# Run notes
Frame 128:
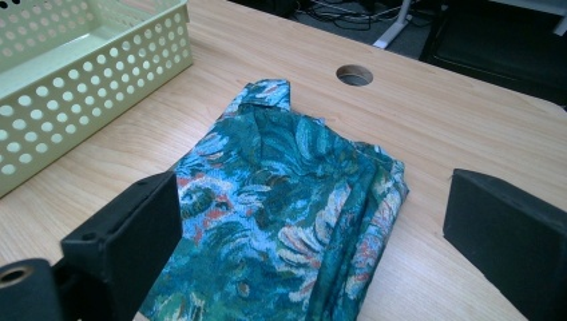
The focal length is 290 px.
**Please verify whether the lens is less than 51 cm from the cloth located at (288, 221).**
yes

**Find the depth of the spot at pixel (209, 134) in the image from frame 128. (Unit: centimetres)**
28.2 cm

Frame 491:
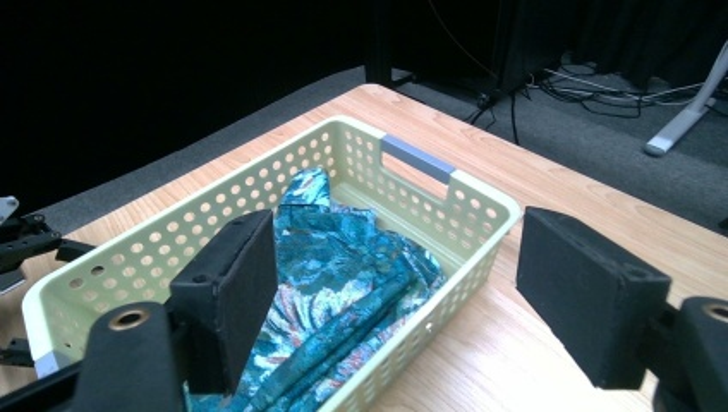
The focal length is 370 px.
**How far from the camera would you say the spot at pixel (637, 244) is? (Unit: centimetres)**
34.0 cm

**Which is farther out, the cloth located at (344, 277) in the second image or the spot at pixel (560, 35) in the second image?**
the spot at pixel (560, 35) in the second image

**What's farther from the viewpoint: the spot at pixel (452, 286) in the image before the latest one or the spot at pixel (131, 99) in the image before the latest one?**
the spot at pixel (131, 99) in the image before the latest one

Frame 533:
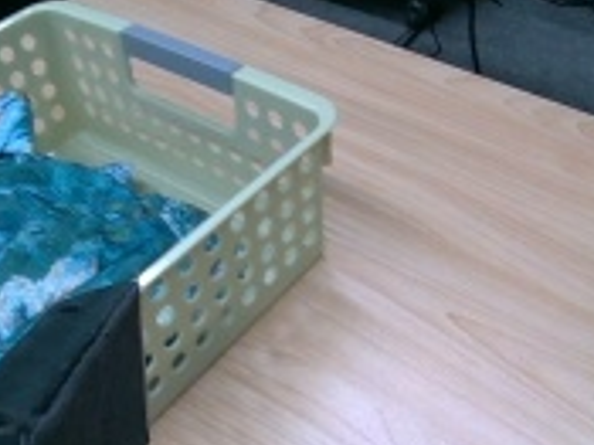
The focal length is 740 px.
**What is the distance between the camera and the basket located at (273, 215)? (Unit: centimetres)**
31.9 cm

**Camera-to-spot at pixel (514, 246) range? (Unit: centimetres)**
37.2 cm

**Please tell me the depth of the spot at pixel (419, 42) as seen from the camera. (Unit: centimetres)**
179.8 cm

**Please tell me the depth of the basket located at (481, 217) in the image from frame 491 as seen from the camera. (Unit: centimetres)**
29.7 cm

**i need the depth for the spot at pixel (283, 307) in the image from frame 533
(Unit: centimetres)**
35.6 cm

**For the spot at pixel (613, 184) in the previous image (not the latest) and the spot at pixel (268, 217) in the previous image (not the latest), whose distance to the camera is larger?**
the spot at pixel (613, 184) in the previous image (not the latest)

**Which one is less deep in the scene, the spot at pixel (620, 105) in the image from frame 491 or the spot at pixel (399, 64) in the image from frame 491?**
the spot at pixel (620, 105) in the image from frame 491

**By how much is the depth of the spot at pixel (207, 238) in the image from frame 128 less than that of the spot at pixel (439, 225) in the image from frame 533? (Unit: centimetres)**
15.5 cm

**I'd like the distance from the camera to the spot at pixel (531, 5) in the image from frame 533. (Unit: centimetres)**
187.8 cm

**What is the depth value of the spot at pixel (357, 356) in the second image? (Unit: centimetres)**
25.3 cm

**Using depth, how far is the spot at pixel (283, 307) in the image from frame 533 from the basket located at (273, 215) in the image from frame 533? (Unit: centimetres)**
5.8 cm

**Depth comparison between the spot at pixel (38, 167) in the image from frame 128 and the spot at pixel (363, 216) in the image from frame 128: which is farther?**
the spot at pixel (38, 167) in the image from frame 128

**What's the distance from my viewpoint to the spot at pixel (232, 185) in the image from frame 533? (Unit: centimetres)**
39.9 cm

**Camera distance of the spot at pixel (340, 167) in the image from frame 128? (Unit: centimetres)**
24.8 cm

